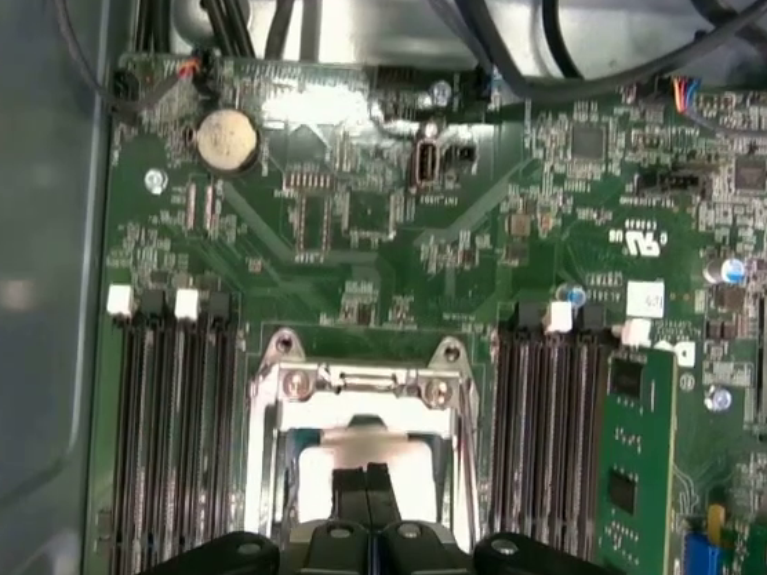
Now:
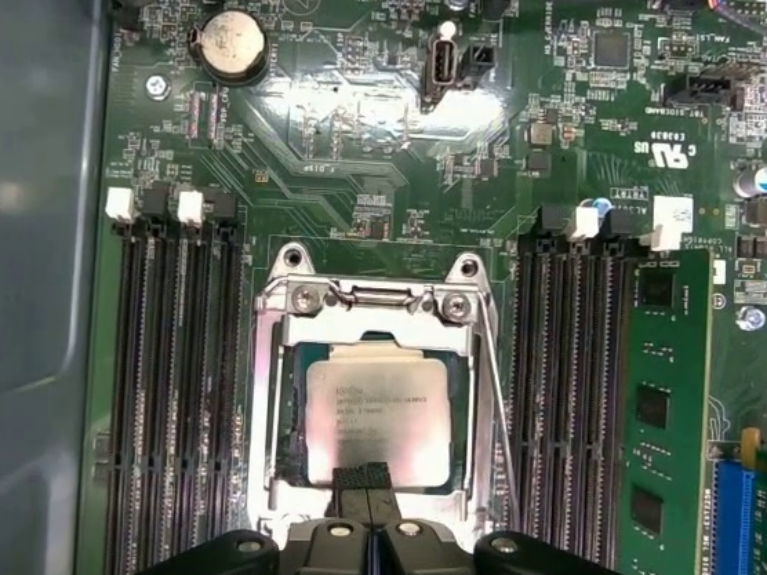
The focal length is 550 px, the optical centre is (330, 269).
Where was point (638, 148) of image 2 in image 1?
[612, 236]
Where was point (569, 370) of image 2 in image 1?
[545, 450]
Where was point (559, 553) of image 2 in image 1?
on the gripper
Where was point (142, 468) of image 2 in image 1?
[142, 543]
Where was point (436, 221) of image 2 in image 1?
[420, 307]
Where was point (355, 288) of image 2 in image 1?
[343, 375]
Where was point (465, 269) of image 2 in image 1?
[448, 353]
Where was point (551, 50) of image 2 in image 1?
[530, 143]
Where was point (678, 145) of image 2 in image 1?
[650, 233]
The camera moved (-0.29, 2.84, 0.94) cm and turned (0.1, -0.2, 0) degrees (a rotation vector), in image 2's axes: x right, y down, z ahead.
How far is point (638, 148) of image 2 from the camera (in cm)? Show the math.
Same point in image 1: (612, 236)
Lens distortion: small
With the camera's turn undone = (612, 236) rotated by (-0.1, 0.2, 0) degrees = (614, 237)
Parallax in y = 237 − 148 = 89 px
Pixels from centre = 237 − 269 = -32 px
Depth = (focal length × move down − pixels from centre × move ahead) ÷ parallax = (550 × 2.84 − (-32) × 0.94) ÷ 89 = (1562 − (-30.08)) ÷ 89 = 1592.08 ÷ 89 = 17.9 cm
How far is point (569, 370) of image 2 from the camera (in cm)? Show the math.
Same point in image 1: (545, 450)
Lens distortion: small
With the camera's turn undone = (545, 450) rotated by (-0.1, 0.2, 0) degrees = (547, 451)
Parallax in y = 451 − 370 = 81 px
Pixels from centre = 451 − 269 = 182 px
Depth = (focal length × move down − pixels from centre × move ahead) ÷ parallax = (550 × 2.84 − 182 × 0.94) ÷ 81 = (1562 − 171.08) ÷ 81 = 1390.92 ÷ 81 = 17.2 cm
